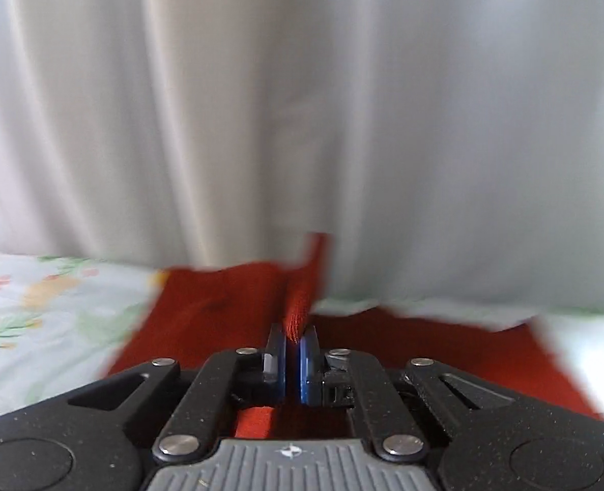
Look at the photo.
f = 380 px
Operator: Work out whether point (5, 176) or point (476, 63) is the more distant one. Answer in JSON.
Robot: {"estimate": "point (5, 176)"}
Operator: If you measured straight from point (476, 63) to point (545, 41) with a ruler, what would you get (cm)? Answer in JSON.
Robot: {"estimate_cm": 5.6}
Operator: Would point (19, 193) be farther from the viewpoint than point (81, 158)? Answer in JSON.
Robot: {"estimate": true}
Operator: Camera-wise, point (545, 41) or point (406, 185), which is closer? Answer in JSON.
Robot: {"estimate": "point (545, 41)"}
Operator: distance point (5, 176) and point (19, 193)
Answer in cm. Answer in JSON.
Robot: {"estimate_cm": 3.2}
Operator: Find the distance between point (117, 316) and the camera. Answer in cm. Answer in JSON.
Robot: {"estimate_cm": 29.0}
